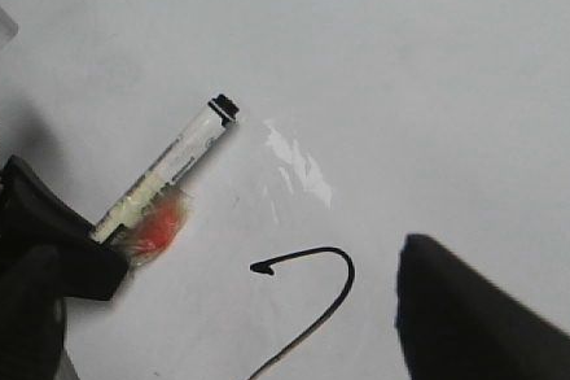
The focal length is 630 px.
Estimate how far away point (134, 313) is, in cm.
31.4
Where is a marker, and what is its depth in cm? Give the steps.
Position in the image: (216, 117)
Edge pixels: (102, 242), (231, 101)
Span in pixels = sqrt((231 - 102)^2 + (242 - 101)^2) = 191 px
True span: about 9.5 cm
Distance = focal length * true span / span in pixels = 630 * 9.5 / 191 = 31.3 cm
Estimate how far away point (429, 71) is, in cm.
28.0
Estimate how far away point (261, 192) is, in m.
0.303
